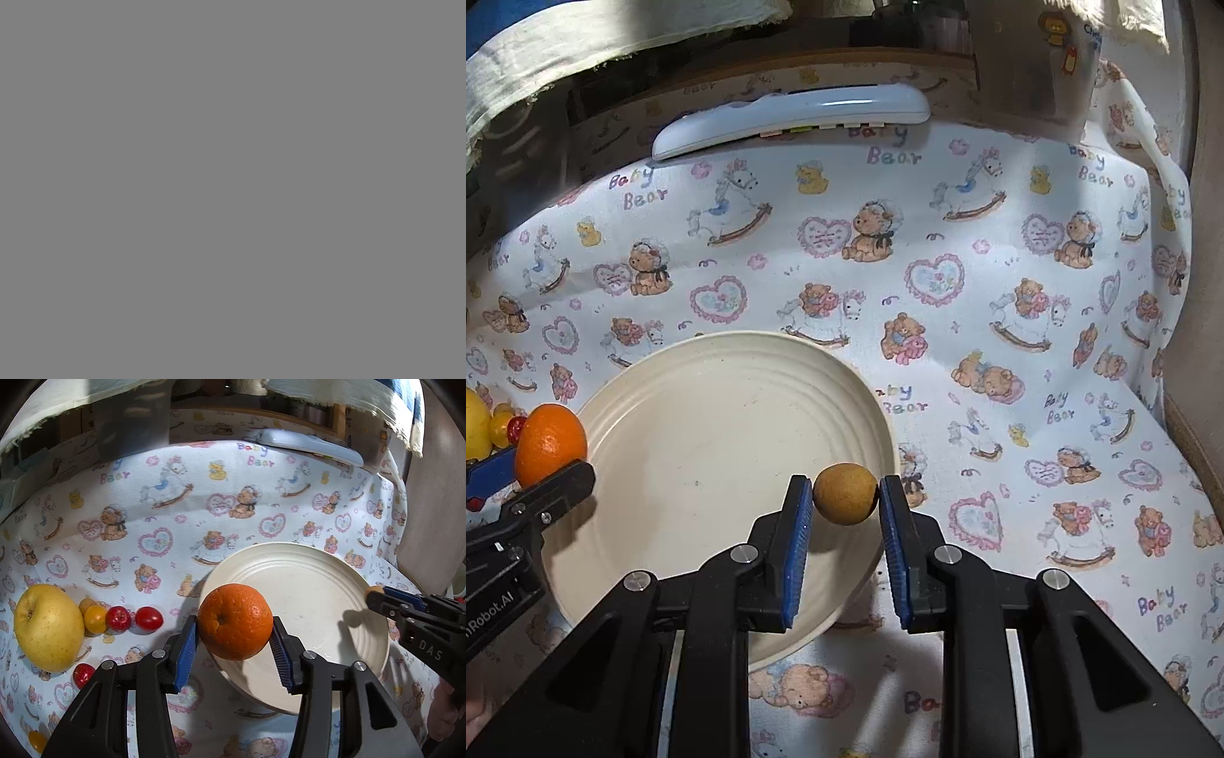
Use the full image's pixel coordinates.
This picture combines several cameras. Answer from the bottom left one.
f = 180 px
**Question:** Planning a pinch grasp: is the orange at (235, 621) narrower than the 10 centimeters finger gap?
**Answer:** Yes

